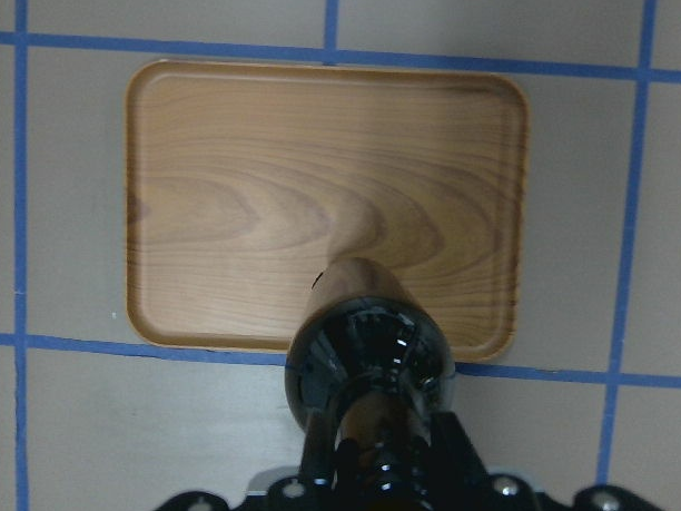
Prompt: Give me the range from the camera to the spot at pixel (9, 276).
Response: 16.4in

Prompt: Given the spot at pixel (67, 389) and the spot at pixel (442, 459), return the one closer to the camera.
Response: the spot at pixel (442, 459)

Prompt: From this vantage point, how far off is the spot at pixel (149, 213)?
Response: 16.1in

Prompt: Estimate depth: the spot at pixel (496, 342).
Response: 16.2in

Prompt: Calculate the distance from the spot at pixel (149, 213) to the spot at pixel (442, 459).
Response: 13.2in

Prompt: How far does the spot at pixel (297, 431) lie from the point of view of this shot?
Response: 16.7in

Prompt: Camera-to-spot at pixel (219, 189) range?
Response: 16.0in

